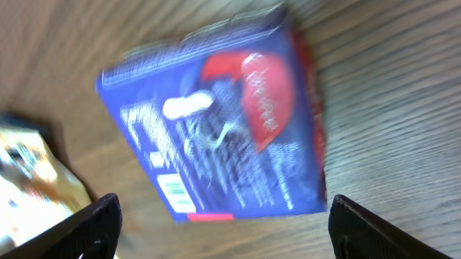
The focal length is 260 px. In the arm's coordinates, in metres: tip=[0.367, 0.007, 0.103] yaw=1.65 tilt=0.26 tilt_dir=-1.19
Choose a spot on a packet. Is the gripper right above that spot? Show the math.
Packet: at (211, 99)
Where the gripper would land: (249, 129)
Offset right in the picture ≈ -0.022 m
Offset up in the picture ≈ 0.015 m
Picture right, in the arm's axes = (cos(yaw), sin(yaw)) = (cos(1.65), sin(1.65)) = (-0.079, 0.997)
Picture up, in the arm's axes = (-sin(yaw), cos(yaw)) = (-0.997, -0.079)
Move = offset right × picture right + offset up × picture up = -0.022 × (-0.079, 0.997) + 0.015 × (-0.997, -0.079) = (-0.013, -0.023) m
New position = tip + move = (0.367, 0.007) + (-0.013, -0.023) = (0.354, -0.016) m
Length of the move = √((-0.013)² + (-0.023)²) = 0.026 m
Lined up (within 0.02 m)? 0.026 ≥ 0.02, so no
